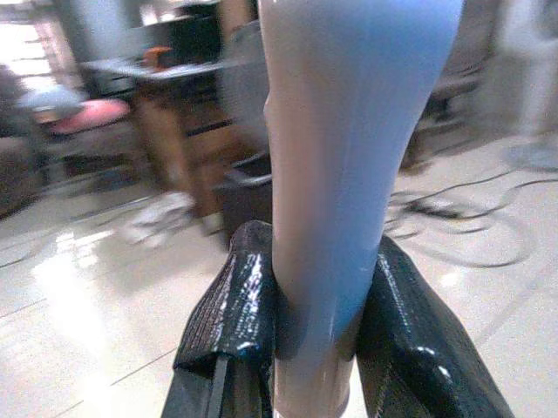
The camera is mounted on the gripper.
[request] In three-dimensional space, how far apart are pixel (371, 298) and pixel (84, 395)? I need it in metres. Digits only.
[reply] 1.089
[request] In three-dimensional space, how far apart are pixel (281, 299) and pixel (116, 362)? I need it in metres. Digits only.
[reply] 1.094
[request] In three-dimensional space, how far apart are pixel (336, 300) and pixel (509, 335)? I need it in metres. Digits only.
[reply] 1.128
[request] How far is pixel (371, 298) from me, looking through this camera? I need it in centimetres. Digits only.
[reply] 7.0
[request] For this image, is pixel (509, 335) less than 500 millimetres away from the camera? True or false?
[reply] False
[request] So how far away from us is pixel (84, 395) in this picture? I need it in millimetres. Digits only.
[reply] 903
